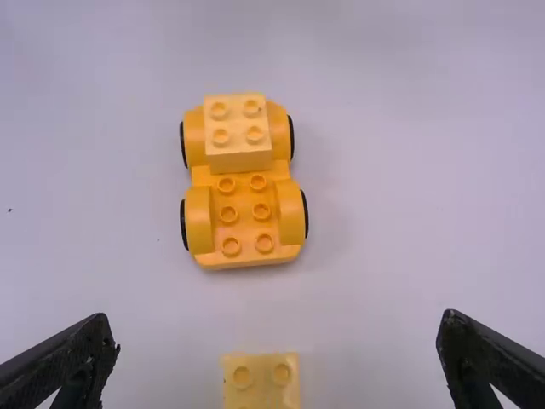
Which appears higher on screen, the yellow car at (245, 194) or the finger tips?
The yellow car at (245, 194)
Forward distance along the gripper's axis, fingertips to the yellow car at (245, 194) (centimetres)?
9 centimetres
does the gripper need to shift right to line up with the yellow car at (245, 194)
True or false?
False
